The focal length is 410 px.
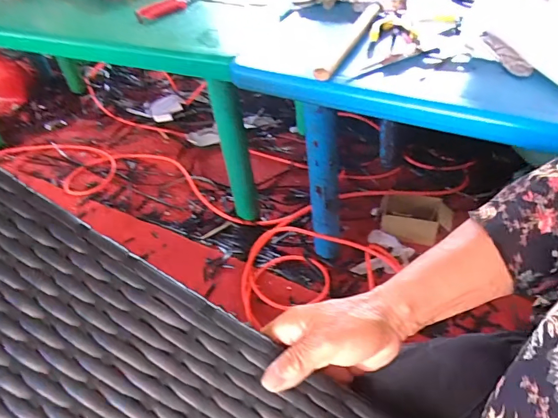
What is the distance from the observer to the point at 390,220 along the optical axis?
993mm

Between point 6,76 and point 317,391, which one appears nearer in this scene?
point 317,391

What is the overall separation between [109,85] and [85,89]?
0.109 metres

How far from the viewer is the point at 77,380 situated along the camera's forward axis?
0.941ft

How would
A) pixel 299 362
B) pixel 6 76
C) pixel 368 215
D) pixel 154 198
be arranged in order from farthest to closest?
pixel 6 76, pixel 154 198, pixel 368 215, pixel 299 362

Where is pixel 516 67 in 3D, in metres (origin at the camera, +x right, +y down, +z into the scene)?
(0.325, -0.193, 0.567)

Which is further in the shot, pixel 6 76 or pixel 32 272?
pixel 6 76

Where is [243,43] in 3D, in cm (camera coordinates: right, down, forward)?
(-8.8, -41.3, 103.7)

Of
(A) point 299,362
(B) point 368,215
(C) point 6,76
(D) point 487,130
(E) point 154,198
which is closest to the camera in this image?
(A) point 299,362

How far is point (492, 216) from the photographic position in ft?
1.024

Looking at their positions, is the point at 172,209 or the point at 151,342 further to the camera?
the point at 172,209

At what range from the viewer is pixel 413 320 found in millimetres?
298

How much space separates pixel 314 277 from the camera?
0.961m

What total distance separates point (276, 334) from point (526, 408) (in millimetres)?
163

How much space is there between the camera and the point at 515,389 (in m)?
0.229

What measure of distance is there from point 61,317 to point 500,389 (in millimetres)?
294

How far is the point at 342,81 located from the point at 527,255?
374 millimetres

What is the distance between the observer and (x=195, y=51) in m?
0.742

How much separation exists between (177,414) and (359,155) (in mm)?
1169

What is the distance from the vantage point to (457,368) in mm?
324

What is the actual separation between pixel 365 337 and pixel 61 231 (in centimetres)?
24.1

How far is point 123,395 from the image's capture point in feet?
0.939

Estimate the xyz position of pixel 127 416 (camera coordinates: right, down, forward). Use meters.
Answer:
(-0.103, 0.141, 0.282)
